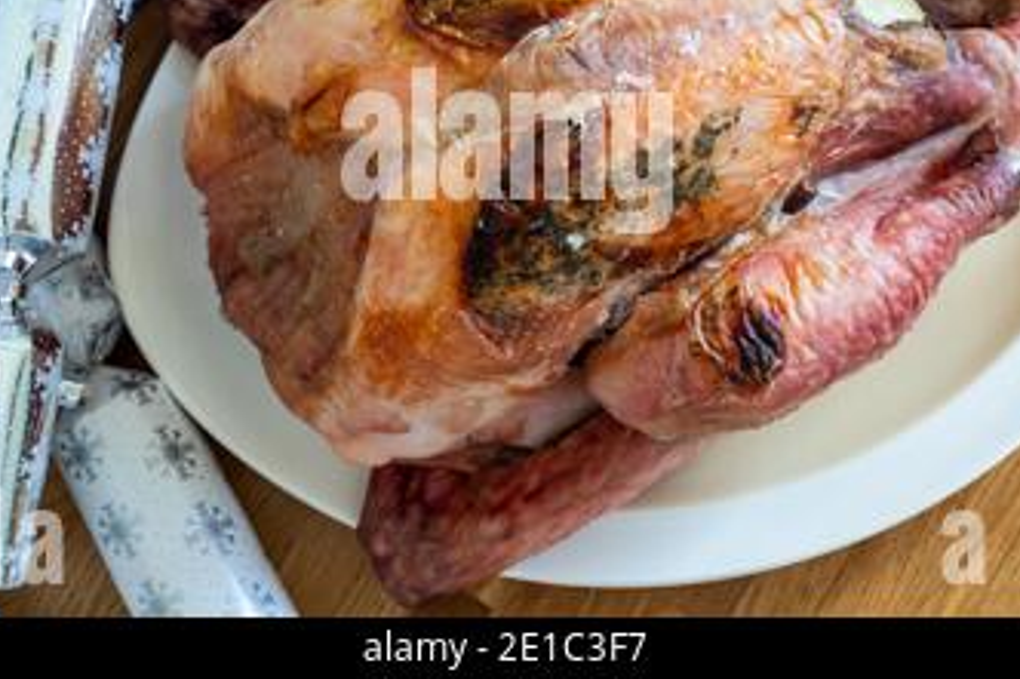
* **object width the white cracker with snowflake at x=161, y=505 (centimetres):** 5.5
* **the white cracker with snowflake at x=161, y=505 or the whole roasted turkey at x=680, y=10 farther away:** white cracker with snowflake
* **the silver foil cracker at x=41, y=96 distance to camera (centimetres):** 86.4
